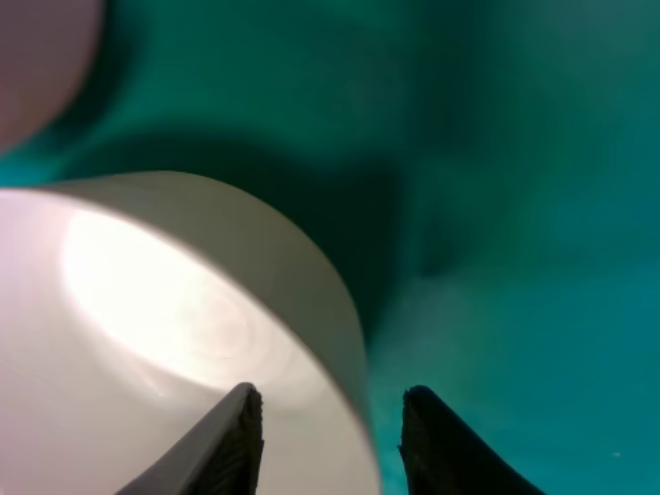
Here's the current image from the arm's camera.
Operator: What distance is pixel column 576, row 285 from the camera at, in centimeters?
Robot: Roughly 11.3 centimeters
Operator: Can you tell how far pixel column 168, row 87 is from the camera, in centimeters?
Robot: Roughly 11.6 centimeters
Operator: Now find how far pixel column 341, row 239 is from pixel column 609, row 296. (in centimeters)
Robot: Roughly 7.0 centimeters
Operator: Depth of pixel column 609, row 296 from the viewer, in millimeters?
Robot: Roughly 112 millimeters
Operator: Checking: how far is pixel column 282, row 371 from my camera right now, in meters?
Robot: Roughly 0.133 meters
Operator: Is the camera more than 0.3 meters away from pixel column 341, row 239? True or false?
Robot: False
